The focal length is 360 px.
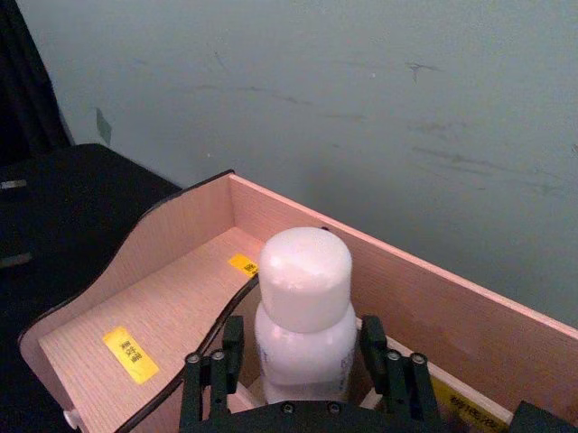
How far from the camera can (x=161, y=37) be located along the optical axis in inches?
17.45

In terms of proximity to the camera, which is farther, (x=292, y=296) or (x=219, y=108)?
(x=219, y=108)

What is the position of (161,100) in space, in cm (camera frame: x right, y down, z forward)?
(-18.1, -16.9, 51.4)

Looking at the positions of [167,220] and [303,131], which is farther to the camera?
[303,131]

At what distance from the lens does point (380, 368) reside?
0.451 ft

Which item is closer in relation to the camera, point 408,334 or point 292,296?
point 292,296

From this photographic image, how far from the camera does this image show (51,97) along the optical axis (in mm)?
823

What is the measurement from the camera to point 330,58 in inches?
11.62

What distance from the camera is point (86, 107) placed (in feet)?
2.392

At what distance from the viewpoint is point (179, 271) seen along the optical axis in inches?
11.32

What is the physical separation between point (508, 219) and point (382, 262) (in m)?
0.109

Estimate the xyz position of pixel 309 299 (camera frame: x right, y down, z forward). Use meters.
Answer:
(0.008, 0.029, 0.125)

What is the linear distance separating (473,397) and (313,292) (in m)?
0.092

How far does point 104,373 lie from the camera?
0.213 meters

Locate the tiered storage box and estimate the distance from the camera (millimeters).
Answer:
(153,271), 286 millimeters

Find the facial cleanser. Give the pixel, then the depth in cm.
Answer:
(302, 284), 12.3 cm

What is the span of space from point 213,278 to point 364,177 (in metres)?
0.162

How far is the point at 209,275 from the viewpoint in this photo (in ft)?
0.925

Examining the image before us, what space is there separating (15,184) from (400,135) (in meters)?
0.322
